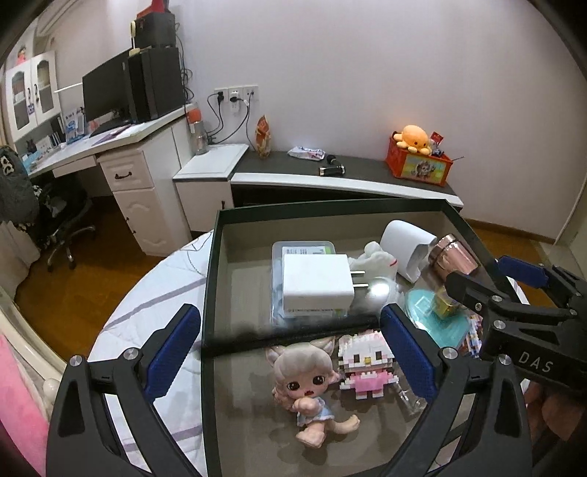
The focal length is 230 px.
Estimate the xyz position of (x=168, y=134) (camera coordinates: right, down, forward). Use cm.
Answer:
(-56.2, -50.6, 86.9)

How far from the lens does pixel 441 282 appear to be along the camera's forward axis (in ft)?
0.688

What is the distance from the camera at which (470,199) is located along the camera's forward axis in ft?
4.083

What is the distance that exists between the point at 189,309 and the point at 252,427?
0.108 m

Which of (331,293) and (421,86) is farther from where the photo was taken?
(421,86)

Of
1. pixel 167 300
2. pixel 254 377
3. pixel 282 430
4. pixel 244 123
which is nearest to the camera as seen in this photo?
pixel 282 430

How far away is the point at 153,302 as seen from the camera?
0.196 m

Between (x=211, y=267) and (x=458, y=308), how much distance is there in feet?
0.679

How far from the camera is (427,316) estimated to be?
15.1 centimetres

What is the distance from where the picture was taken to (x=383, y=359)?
0.131 m

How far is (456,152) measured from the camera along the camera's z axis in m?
1.056

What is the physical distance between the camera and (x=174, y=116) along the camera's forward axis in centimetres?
88.5

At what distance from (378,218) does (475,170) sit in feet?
5.021

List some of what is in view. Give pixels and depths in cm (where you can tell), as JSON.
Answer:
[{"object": "wrapped packet", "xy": [305, 152], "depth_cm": 113.6}, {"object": "tray", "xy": [211, 279], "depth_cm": 16.3}, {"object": "pale wall", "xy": [367, 73], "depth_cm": 86.6}, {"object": "wooden floor", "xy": [92, 264]}, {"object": "clear dome", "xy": [382, 290]}]

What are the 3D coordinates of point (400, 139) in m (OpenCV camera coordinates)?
(0.564, -0.509, 0.949)

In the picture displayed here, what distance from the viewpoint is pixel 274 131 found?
115.3 cm

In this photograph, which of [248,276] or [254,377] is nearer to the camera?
[254,377]

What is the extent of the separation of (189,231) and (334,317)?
121.1cm
